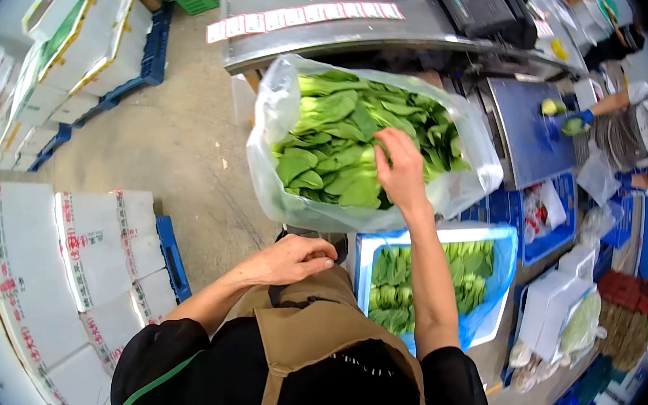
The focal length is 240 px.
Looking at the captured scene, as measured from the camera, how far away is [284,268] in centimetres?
31.3

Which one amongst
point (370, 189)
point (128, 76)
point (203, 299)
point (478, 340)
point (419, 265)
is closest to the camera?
point (203, 299)

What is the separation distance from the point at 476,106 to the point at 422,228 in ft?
2.694

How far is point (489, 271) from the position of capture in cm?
77.9

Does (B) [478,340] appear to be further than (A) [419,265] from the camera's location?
Yes

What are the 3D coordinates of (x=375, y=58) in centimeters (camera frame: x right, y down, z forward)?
(27.2, -73.7, 107.4)

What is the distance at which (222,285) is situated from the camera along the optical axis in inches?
11.85

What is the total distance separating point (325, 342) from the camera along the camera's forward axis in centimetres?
21.0

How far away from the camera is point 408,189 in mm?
330

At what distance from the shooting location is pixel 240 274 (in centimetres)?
30.2

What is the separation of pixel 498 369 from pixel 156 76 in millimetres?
3701

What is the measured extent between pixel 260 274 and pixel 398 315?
0.657 metres

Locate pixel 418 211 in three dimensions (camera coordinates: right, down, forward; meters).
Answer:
(0.138, 0.013, 0.337)

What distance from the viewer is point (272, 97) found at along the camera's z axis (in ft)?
0.993

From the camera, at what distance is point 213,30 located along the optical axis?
1.517 ft

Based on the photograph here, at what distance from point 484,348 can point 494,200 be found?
1.235m

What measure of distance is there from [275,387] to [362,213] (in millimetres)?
329

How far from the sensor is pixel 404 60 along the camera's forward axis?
103.6cm

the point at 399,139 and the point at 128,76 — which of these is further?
the point at 128,76

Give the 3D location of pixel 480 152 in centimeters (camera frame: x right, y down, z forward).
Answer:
(26.2, -8.3, 34.2)

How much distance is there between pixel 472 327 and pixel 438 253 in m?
0.662

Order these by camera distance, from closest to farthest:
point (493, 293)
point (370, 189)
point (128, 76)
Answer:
1. point (370, 189)
2. point (493, 293)
3. point (128, 76)

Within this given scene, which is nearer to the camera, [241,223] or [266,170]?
[266,170]
